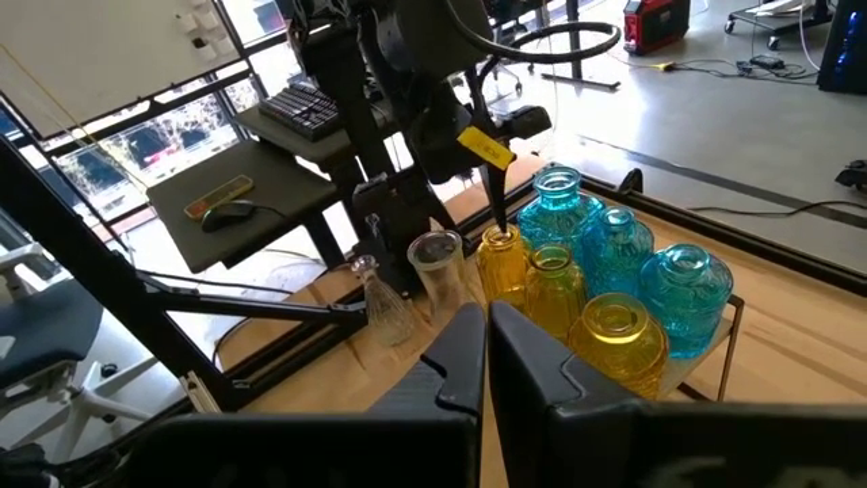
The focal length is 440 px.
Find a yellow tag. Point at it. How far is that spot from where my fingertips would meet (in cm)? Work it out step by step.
Where the fingertips would meet: at (484, 318), depth ≈ 10.9 cm
Yellow tag: at (484, 144), depth ≈ 33.7 cm
Ahead = object depth − fingertip depth = 33.7 − 10.9 = 22.8 cm
Right of the fingertips ≈ 2.2 cm
Down from the fingertips ≈ -9.4 cm
Distance = √(ahead² + right² + down²) = √(22.8² + 2.2² + (-9.4)²) = 24.8 cm
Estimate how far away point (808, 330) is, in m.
0.530
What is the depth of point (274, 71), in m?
3.054
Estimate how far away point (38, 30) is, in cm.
220.2
